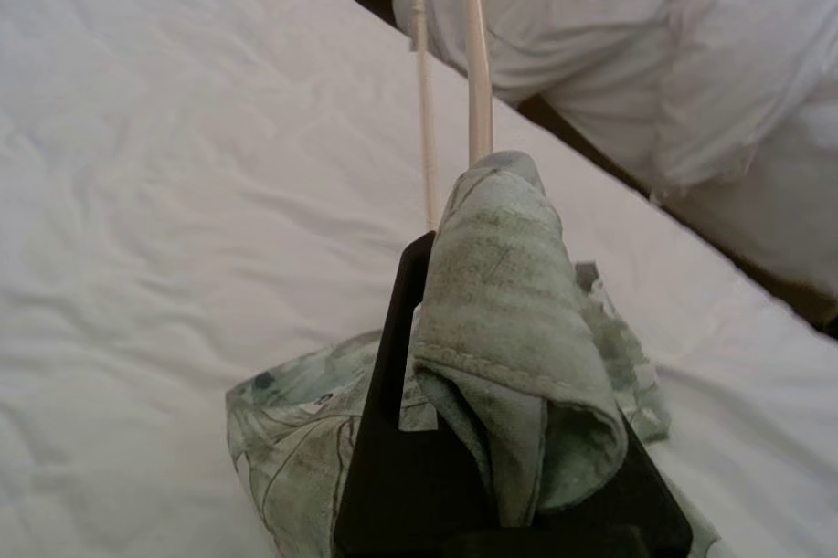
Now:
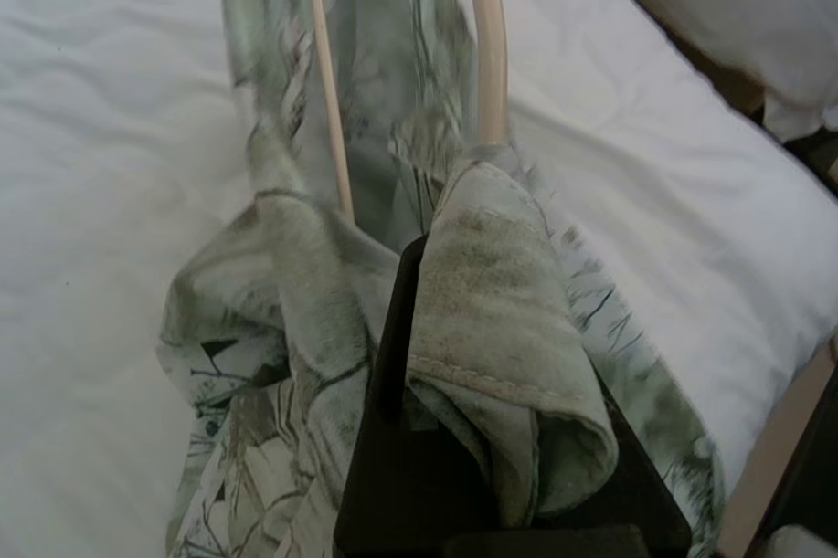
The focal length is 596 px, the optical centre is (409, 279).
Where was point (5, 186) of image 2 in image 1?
[114, 433]
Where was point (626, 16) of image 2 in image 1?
[693, 251]
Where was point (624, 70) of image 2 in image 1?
[701, 301]
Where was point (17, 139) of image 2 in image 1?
[132, 386]
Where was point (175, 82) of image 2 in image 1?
[277, 330]
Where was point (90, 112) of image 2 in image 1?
[199, 360]
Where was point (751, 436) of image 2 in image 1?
out of view
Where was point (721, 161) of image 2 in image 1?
[821, 388]
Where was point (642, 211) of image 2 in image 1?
[748, 446]
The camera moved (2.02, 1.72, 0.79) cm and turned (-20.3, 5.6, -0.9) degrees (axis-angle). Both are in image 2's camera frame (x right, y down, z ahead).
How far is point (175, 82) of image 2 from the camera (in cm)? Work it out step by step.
In image 1: (277, 330)
Lens distortion: small
Without the rotation = (277, 330) rotated by (20.3, -5.6, 0.9) degrees = (209, 110)
Parallax in x = 209 - 175 = 34 px
Pixels from centre = 209 - 409 = -200 px
Depth = (focal length * move right - pixels from centre * move ahead) / parallax = (596 * 2.02 - (-200) * 0.79) / 34 = (1203.92 - (-158)) / 34 = 1361.92 / 34 = 40.1 cm
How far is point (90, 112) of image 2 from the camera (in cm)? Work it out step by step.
In image 1: (199, 360)
Lens distortion: small
Without the rotation = (199, 360) rotated by (20.3, -5.6, 0.9) degrees = (127, 141)
Parallax in x = 127 - 90 = 37 px
Pixels from centre = 127 - 409 = -282 px
Depth = (focal length * move right - pixels from centre * move ahead) / parallax = (596 * 2.02 - (-282) * 0.79) / 37 = (1203.92 - (-222.78)) / 37 = 1426.7 / 37 = 38.6 cm
